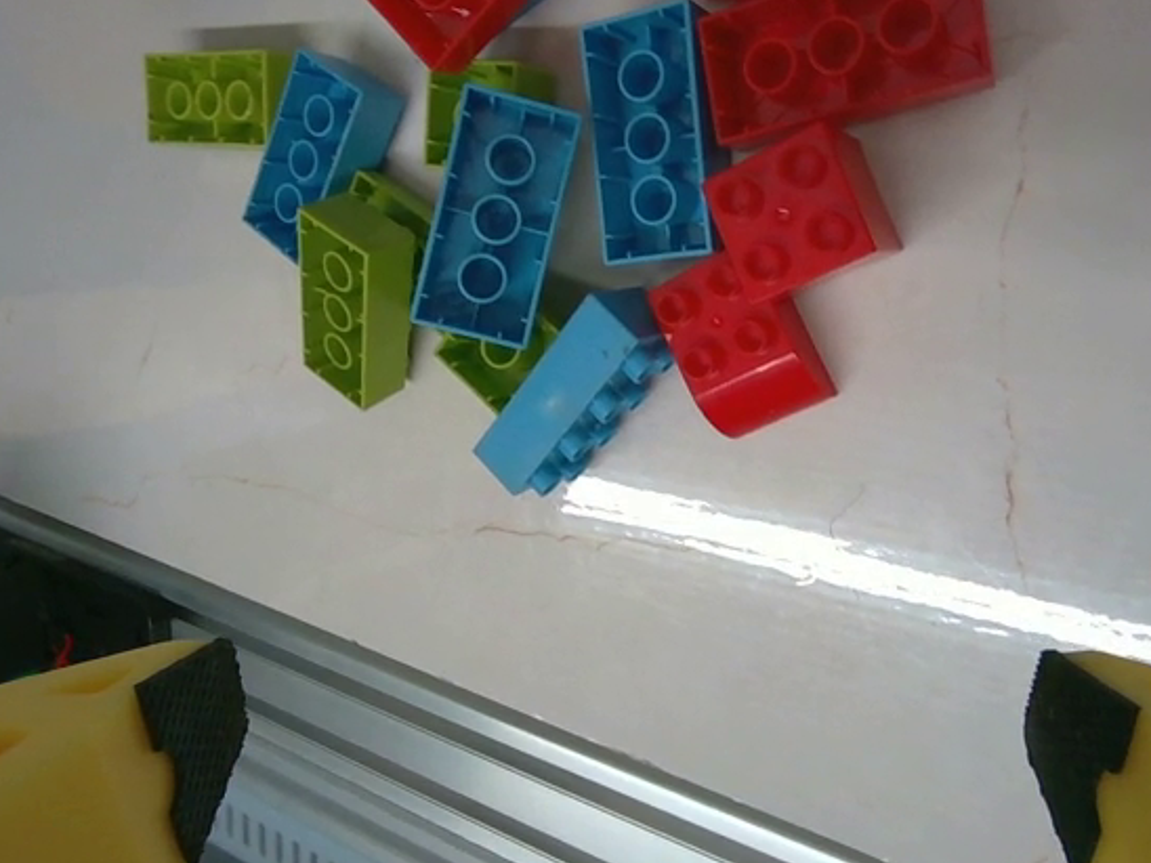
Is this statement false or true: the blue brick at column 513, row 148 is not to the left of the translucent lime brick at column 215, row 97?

true

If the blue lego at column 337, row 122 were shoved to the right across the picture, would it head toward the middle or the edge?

the middle

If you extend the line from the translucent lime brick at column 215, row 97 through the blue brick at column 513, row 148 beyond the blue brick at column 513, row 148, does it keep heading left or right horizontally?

right

